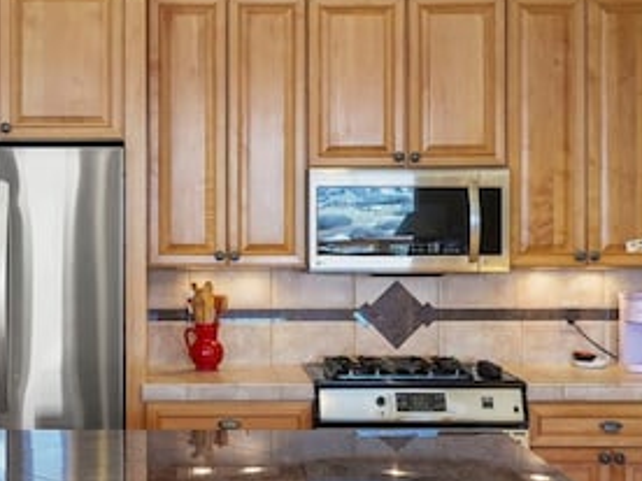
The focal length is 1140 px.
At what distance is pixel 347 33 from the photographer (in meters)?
4.38

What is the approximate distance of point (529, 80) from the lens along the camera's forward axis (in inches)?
175

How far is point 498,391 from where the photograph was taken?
4.13m

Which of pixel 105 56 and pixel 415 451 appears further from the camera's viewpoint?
pixel 105 56

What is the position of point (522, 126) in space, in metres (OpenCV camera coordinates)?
(0.76, -0.44, 4.45)

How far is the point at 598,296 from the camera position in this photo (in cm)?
480

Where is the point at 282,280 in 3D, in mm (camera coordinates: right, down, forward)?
(-160, 162, 4679)

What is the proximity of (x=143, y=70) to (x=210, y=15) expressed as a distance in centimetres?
43

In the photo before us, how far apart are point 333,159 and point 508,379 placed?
1038mm

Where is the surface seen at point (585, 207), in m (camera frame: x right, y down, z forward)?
(1.00, -0.12, 4.49)

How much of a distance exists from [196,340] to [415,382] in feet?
2.91

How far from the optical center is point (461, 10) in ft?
14.5

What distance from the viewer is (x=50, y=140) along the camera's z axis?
158 inches

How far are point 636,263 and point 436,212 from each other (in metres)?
0.80

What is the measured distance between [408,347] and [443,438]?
1.91 m

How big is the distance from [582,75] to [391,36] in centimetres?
74

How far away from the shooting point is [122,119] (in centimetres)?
403

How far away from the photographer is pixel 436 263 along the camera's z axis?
4383 mm

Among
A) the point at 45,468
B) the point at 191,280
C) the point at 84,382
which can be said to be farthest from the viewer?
the point at 191,280

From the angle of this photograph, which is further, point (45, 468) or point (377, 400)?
point (377, 400)

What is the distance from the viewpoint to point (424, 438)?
2.84 metres

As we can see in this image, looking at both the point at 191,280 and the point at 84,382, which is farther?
the point at 191,280

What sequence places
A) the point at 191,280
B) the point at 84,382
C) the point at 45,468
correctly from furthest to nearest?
the point at 191,280 → the point at 84,382 → the point at 45,468
